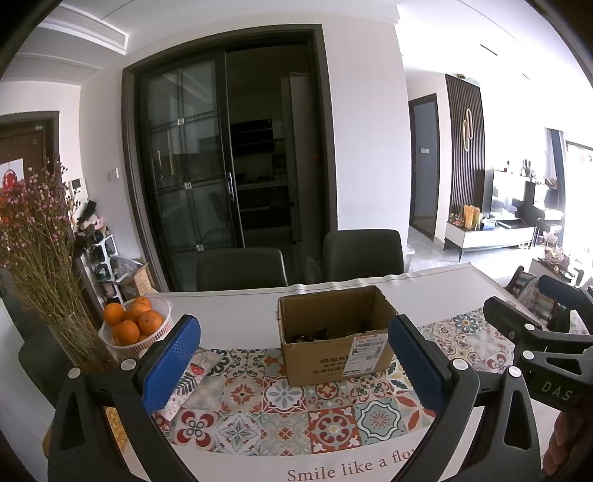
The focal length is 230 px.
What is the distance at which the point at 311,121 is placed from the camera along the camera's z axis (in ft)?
4.971

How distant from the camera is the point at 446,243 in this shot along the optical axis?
8.366 ft

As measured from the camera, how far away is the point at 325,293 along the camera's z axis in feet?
1.691

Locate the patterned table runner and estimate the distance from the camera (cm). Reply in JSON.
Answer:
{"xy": [281, 410], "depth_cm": 38.7}

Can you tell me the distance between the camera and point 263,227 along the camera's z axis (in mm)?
3529

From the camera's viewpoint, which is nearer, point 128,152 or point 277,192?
point 128,152

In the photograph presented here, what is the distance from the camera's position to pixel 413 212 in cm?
360.5

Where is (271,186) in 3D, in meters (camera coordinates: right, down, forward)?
(-0.345, -0.990, 3.321)

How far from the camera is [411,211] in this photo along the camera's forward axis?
3.597 metres

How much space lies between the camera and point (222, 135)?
1.410 m

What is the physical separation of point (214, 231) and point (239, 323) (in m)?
1.211

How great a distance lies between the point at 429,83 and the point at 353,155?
2.263 m

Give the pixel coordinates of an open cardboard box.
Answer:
(336, 334)

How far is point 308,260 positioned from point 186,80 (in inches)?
70.84

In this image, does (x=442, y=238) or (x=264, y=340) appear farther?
(x=442, y=238)

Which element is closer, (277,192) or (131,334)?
(131,334)

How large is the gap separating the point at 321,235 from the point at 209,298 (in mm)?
1256

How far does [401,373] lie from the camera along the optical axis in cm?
43.5

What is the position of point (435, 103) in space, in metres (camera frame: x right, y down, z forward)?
(1.889, -1.988, 2.115)
